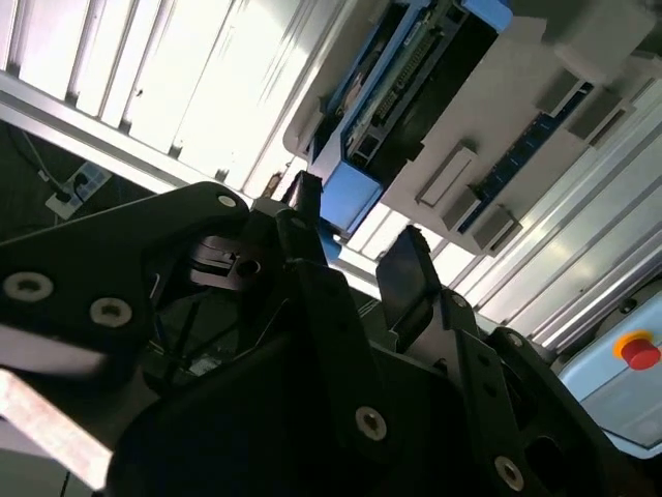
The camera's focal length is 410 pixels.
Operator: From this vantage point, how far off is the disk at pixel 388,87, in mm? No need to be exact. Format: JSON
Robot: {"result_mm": 159}
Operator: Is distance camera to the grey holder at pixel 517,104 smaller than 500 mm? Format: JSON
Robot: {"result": true}
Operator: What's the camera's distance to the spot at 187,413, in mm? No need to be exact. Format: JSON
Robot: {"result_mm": 63}
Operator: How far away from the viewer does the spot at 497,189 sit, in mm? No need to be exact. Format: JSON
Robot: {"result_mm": 312}
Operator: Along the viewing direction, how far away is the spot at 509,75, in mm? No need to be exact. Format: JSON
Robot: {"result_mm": 289}
